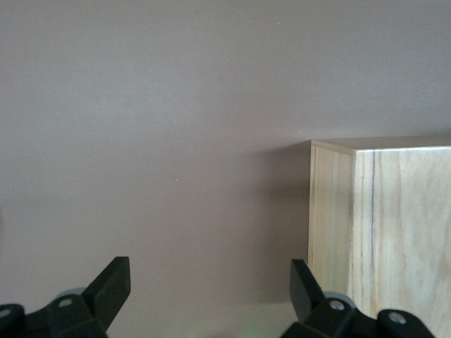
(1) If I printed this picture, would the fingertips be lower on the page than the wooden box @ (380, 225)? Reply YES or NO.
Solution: YES
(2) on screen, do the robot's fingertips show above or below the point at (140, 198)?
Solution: below
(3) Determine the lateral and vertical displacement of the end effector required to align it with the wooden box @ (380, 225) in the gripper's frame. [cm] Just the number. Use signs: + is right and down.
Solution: (+25, +5)
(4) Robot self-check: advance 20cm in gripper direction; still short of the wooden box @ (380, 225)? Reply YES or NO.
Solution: YES
